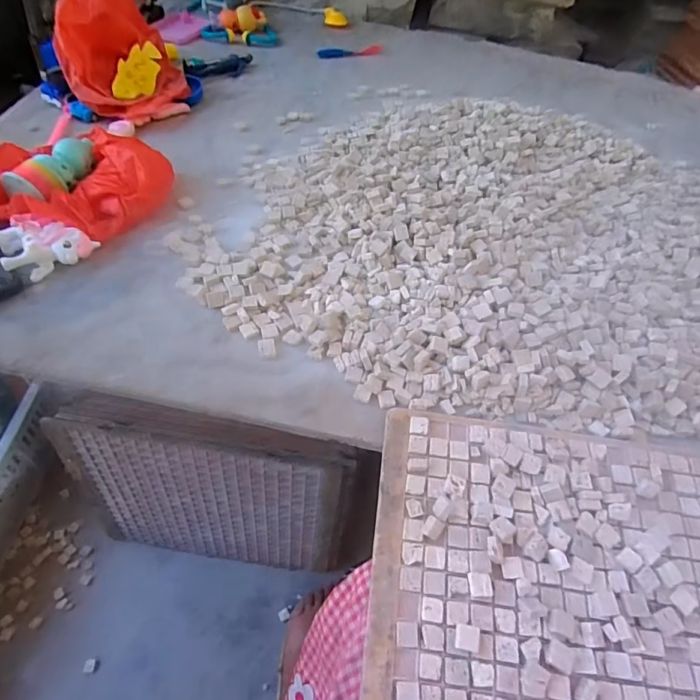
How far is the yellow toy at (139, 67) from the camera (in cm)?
69.7
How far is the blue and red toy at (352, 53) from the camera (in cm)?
88.7
